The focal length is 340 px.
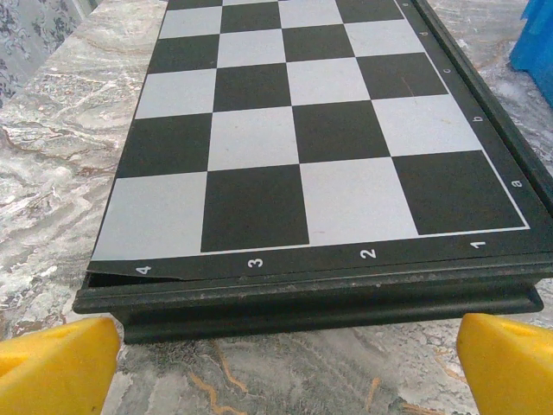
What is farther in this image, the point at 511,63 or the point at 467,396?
the point at 511,63

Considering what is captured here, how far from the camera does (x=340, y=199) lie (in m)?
0.14

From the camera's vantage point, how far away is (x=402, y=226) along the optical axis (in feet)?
0.41

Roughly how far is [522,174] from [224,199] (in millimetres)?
122

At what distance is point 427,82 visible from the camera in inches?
6.94

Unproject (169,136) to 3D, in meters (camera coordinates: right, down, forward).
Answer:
(-0.053, -0.034, 0.162)

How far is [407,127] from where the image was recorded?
157 mm

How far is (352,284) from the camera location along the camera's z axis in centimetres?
11.4

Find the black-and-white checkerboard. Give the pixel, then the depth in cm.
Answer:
(311, 130), 15.9 cm

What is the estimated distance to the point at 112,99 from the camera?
0.25 meters

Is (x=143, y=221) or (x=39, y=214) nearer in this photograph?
(x=143, y=221)

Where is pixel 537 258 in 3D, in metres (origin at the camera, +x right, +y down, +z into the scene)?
(0.089, 0.017, 0.116)

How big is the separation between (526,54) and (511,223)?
0.533 feet

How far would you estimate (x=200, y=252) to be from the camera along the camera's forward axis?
0.406ft

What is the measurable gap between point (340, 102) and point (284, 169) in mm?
53

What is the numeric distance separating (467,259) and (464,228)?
0.042ft

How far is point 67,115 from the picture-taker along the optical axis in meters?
0.24

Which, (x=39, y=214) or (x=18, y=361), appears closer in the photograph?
(x=18, y=361)
